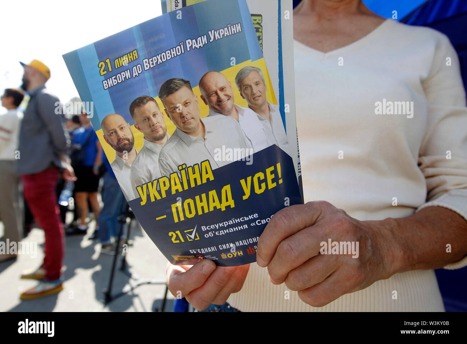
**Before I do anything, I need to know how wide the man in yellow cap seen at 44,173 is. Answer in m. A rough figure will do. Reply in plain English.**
Somewhere near 0.4 meters.

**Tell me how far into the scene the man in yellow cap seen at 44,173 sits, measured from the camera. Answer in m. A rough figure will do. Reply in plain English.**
I'd estimate 2.8 meters.

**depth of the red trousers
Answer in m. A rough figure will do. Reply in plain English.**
Looks like 2.8 meters.

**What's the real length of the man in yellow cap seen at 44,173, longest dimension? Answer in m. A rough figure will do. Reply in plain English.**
Roughly 1.8 meters.

